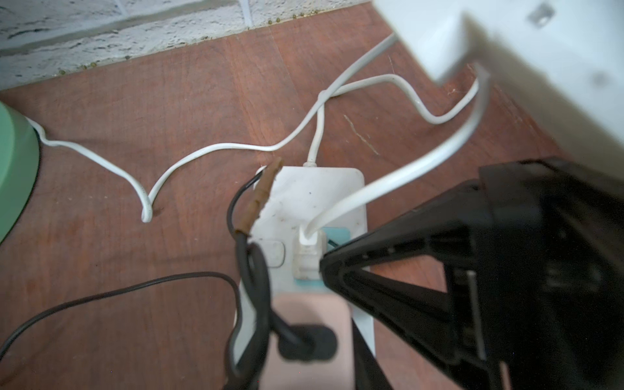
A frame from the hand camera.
Operator: the depth at point [364, 149]?
Robot: 19.2 cm
Operator: For this image, determine the depth of point [216, 138].
Robot: 20.2 cm
Operator: What's the 3D distance point [57, 97] to point [155, 96]?
Robot: 10.7 cm
Operator: how far away is point [299, 106] from the camera in this shot
Robot: 21.4 cm
Operator: How far away does point [155, 96] sit from the point where this was shot?
Robot: 22.7 cm
Operator: Can you tell me which is farther away, point [104, 244] or point [57, 97]?
Robot: Point [57, 97]
Operator: What's the range from the camera to point [123, 258]?
Robot: 16.3 cm
